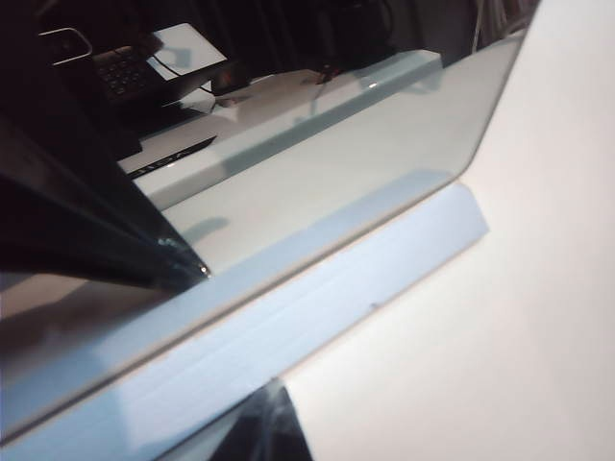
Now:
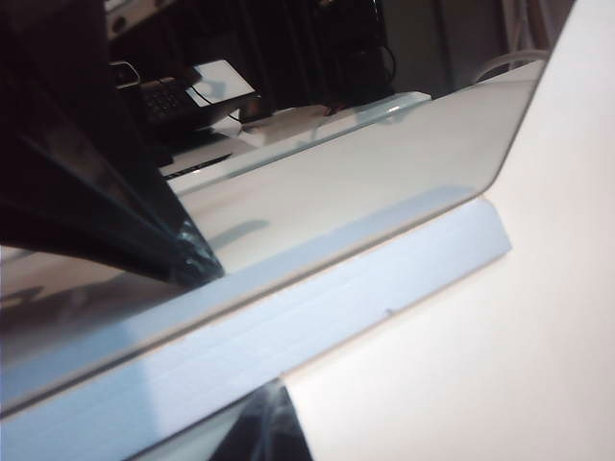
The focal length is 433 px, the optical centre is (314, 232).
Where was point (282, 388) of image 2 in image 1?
moved
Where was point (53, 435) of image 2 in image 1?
out of view
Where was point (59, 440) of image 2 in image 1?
out of view
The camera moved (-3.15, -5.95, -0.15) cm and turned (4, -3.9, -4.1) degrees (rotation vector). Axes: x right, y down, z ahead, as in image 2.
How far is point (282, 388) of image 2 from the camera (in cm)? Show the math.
Same point in image 1: it moved, so can't triangulate
Depth: about 11.1 cm
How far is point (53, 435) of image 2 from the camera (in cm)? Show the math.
Same point in image 1: out of view, so can't triangulate
Depth: about 9.6 cm
